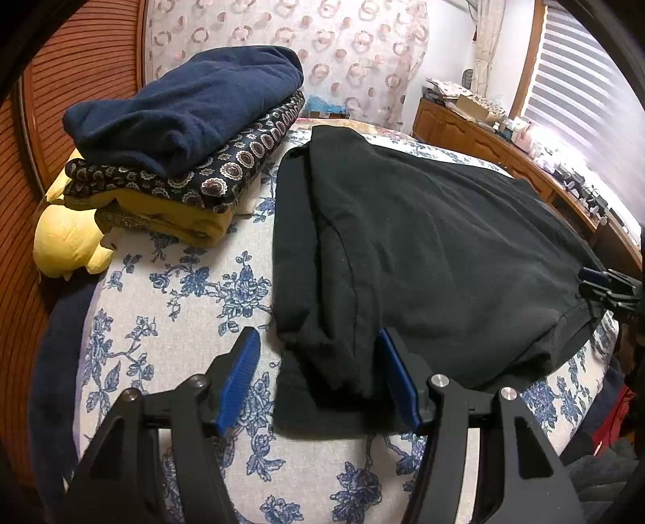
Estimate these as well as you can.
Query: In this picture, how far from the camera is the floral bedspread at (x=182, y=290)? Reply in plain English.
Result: The floral bedspread at (x=182, y=290) sits about 5.5 inches away.
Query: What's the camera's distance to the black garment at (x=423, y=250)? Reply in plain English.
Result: 6.5 inches from the camera.
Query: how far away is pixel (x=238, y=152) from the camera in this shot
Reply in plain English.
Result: Depth: 5.9 inches.
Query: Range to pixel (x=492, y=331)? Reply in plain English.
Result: Roughly 4.9 inches.
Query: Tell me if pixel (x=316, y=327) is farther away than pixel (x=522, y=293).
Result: No
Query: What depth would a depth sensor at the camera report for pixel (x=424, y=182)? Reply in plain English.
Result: Close to 9.2 inches.
